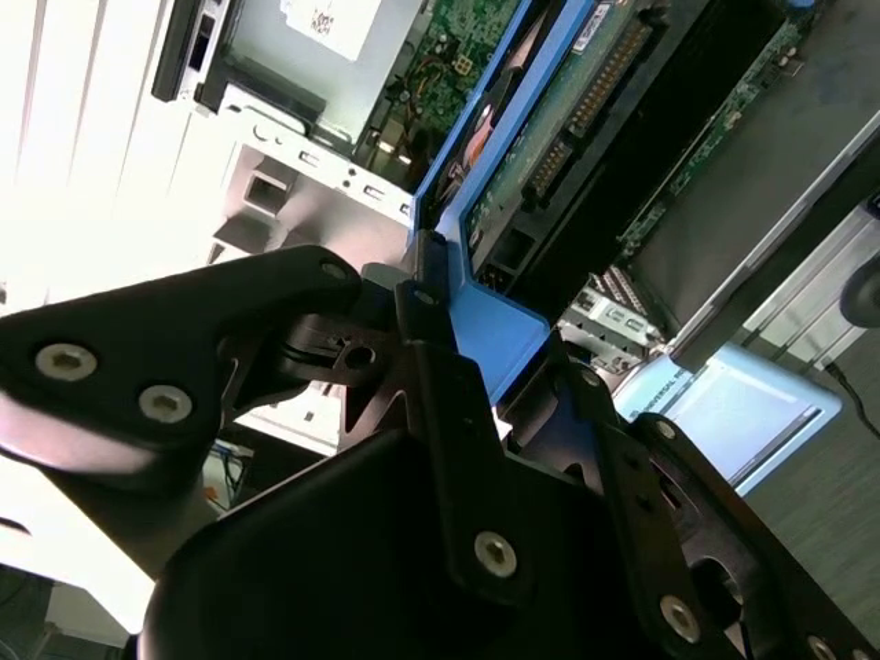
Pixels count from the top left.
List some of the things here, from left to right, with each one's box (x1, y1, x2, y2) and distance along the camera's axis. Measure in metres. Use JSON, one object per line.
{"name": "black cable", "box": [212, 446, 245, 507], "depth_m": 1.518}
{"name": "green circuit board", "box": [392, 0, 520, 135], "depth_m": 0.394}
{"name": "green circuit board", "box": [468, 1, 650, 248], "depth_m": 0.114}
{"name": "green circuit board", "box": [619, 21, 806, 256], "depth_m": 0.446}

